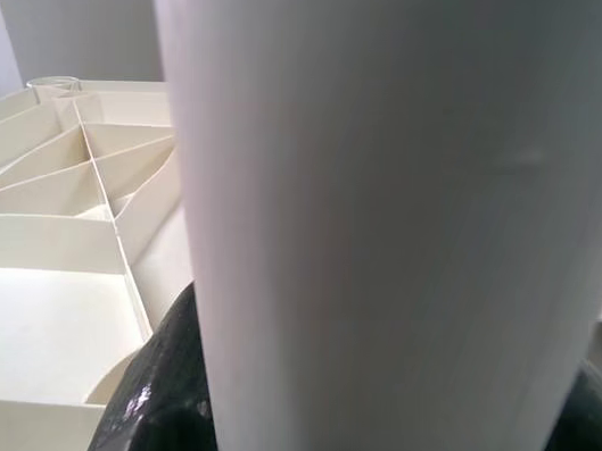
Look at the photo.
camera to the spot at pixel (x=209, y=99) distance pls
(in millimetres)
About 48 mm
Estimate the real-world distance between the spot at pixel (x=308, y=176) and the spot at pixel (x=209, y=99). (in millimetres)
About 13 mm
Is the camera closer to the spot at pixel (x=453, y=144) than to the spot at pixel (x=71, y=120)? Yes or no?
Yes
Tell me the distance from the viewpoint to the spot at pixel (x=527, y=158). (in millimetres)
About 43 mm
Would you say the spot at pixel (x=463, y=61) sits under 51 mm away from the camera? Yes or no?
Yes
I want to know how far the spot at pixel (x=308, y=176) is from the camera. (in millimetres)
About 45 mm
